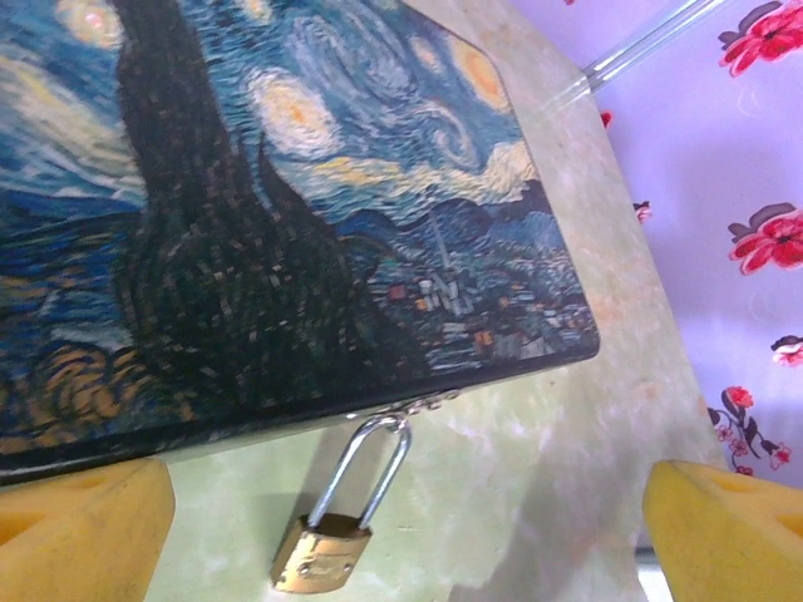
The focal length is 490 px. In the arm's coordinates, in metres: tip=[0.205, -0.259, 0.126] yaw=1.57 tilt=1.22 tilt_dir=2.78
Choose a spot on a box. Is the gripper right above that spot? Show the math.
Box: pixel (251, 188)
Where the gripper would land: (177, 515)
Offset right in the image ≈ -0.033 m (measured in the arm's xy plane; from this camera angle, the point appears right of the landing spot)
Offset up in the image ≈ 0.066 m
Image right, in the arm's axes = (cos(yaw), sin(yaw)) = (cos(1.57), sin(1.57)) = (0.001, 1.000)
Image up, in the arm's axes = (-sin(yaw), cos(yaw)) = (-1.000, 0.001)
Move = offset right × image right + offset up × image up = -0.033 × (0.001, 1.000) + 0.066 × (-1.000, 0.001) = (-0.066, -0.033) m
New position = tip + move = (0.205, -0.259) + (-0.066, -0.033) = (0.139, -0.292) m
Distance to move = √((-0.066)² + (-0.033)²) = 0.074 m
Lined up (within 0.02 m)? 0.074 ≥ 0.02, so no
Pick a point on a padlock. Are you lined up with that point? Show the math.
Padlock: pixel (324, 558)
Where the gripper would land: (177, 515)
Offset right in the image ≈ 0.047 m
Offset up in the image ≈ -0.011 m
Image right, in the arm's axes = (cos(yaw), sin(yaw)) = (cos(1.57), sin(1.57)) = (0.001, 1.000)
Image up, in the arm's axes = (-sin(yaw), cos(yaw)) = (-1.000, 0.001)
Move = offset right × image right + offset up × image up = 0.047 × (0.001, 1.000) + (-0.011) × (-1.000, 0.001) = (0.011, 0.047) m
New position = tip + move = (0.205, -0.259) + (0.011, 0.047) = (0.216, -0.212) m
Distance to move = √(0.011² + 0.047²) = 0.048 m
Lined up (within 0.02 m)? 0.048 ≥ 0.02, so no
